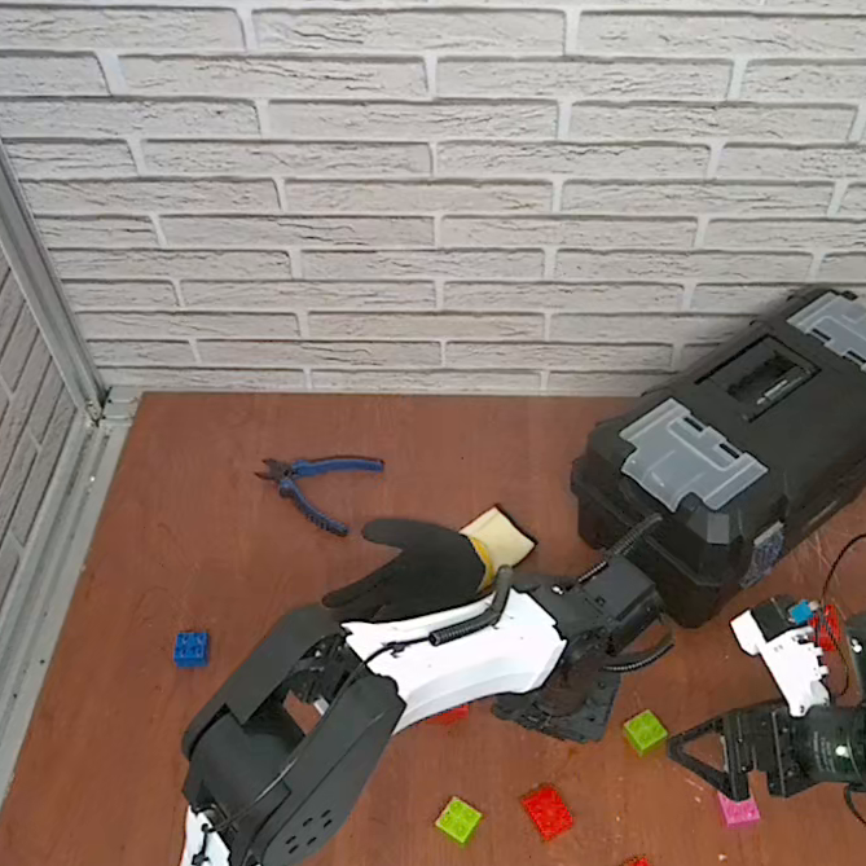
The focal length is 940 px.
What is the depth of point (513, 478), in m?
1.152
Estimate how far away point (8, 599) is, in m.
1.080
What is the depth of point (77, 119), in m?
0.974
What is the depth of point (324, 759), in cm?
51.1
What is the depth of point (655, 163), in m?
1.020
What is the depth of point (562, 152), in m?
1.009
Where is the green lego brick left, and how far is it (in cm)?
(457, 820), 86.9 cm
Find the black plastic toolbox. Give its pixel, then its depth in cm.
(682, 496), 90.5 cm
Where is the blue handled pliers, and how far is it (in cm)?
(288, 477), 112.5 cm
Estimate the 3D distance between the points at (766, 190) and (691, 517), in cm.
40.7
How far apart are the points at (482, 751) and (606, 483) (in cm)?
29.7
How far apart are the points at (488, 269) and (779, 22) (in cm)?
40.4
